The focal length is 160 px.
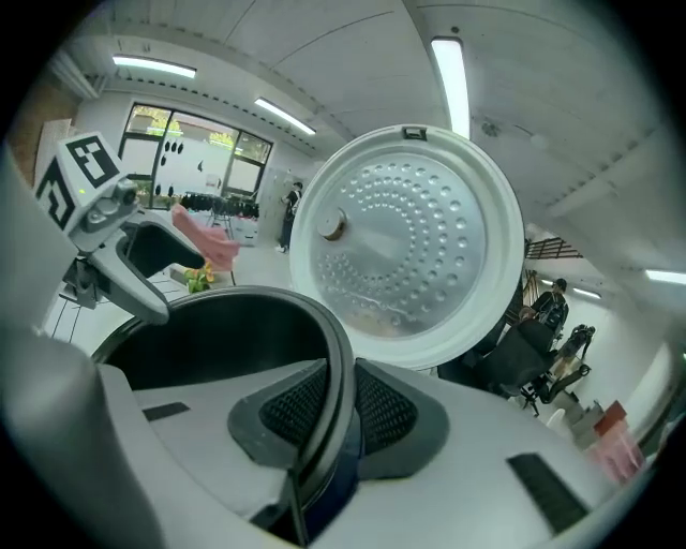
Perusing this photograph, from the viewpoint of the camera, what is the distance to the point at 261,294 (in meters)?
0.154

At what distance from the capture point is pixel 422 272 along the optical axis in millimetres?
140

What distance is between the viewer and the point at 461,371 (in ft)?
3.583

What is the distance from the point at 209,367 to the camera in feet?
0.482

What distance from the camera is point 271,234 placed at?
3953mm

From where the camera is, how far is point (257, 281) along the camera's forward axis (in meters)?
2.128

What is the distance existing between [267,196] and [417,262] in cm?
443.6

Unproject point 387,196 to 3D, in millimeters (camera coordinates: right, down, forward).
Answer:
(46, -88, 158)

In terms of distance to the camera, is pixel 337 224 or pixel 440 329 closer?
pixel 440 329

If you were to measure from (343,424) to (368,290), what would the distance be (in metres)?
0.127

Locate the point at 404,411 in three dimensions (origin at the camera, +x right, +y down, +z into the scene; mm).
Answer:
(28, 60, 59)

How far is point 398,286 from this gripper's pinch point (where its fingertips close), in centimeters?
9.0

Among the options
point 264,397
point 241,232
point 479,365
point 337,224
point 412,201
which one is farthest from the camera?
point 241,232

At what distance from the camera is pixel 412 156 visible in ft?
0.446

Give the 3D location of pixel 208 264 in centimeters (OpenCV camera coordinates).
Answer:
(-38.0, -4.3, 37.4)

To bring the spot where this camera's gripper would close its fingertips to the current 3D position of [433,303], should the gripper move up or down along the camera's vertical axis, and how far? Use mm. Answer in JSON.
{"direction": "up", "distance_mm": 31}

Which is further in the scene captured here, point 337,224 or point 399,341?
point 337,224

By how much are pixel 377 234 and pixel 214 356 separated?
23.8cm

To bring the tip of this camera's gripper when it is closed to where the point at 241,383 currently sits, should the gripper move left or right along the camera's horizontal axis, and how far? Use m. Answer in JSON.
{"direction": "left", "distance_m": 0.041}

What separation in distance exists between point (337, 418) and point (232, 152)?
183.09 inches

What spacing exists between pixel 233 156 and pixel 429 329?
4634 millimetres

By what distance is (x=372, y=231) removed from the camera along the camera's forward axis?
0.171 metres

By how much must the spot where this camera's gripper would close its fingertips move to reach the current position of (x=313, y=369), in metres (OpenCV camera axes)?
(-0.012, 0.002, -0.015)

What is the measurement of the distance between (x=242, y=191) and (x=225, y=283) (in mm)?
2910

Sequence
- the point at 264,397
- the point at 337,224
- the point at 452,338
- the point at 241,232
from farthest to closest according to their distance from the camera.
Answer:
the point at 241,232 → the point at 337,224 → the point at 452,338 → the point at 264,397

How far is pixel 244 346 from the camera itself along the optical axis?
15.9 cm

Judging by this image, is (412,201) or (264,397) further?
(412,201)
